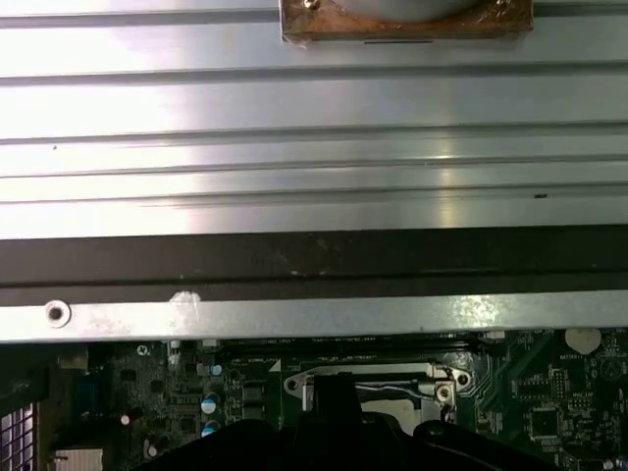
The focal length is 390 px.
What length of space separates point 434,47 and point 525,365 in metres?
0.200

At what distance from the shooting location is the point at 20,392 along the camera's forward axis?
16.7 centimetres

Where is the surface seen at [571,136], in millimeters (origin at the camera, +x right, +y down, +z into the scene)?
(168, -67, 250)

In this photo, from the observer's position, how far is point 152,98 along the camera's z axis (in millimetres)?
246

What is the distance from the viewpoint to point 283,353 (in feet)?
0.701

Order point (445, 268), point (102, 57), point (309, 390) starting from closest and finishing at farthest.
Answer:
point (445, 268) < point (309, 390) < point (102, 57)

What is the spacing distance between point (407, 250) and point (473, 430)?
192mm

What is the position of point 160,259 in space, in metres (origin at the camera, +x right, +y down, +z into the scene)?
(-0.026, 0.003, 0.068)

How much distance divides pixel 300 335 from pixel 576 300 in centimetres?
4.9

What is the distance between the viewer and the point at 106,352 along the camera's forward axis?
0.210m

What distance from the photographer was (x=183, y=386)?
0.698 feet

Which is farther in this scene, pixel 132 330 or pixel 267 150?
pixel 267 150

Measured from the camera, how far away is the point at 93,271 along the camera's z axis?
0.067 meters

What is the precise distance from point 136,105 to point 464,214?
22.2cm

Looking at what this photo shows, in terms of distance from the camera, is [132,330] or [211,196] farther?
[211,196]

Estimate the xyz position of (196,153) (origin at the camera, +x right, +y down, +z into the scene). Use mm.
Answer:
(-74, -55, 249)

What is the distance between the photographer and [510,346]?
0.216 metres

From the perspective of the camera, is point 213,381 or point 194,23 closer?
point 213,381

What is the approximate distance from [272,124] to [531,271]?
206mm

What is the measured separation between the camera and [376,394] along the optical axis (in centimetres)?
20.8

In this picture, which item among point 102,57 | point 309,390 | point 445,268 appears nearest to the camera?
point 445,268

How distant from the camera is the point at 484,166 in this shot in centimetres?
25.2

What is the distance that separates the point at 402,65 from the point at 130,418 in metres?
0.260
